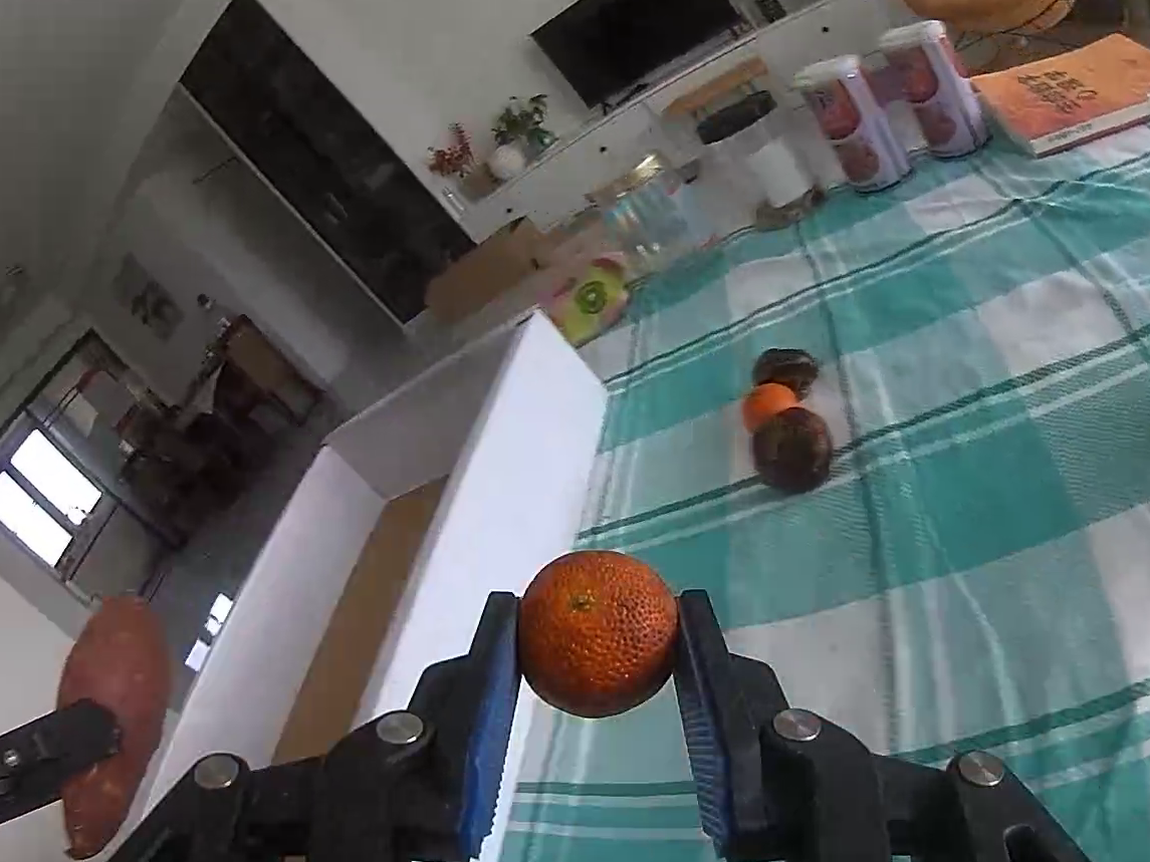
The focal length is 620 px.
Find the depth of the dark fruit at pixel (793, 443). Report lengths in cm. Reply in plain English.
Seen from the camera, the dark fruit at pixel (793, 443) lies at a depth of 32.0 cm.
With the gripper opened to 1.5 cm, will the large orange-red fruit at pixel (598, 619) fit between the fingers?
No.
The large orange-red fruit at pixel (598, 619) vs the orange book at pixel (1056, 102), which is nearer the lens? Reply in plain English.
Of the large orange-red fruit at pixel (598, 619) and the orange book at pixel (1056, 102), the camera is closer to the large orange-red fruit.
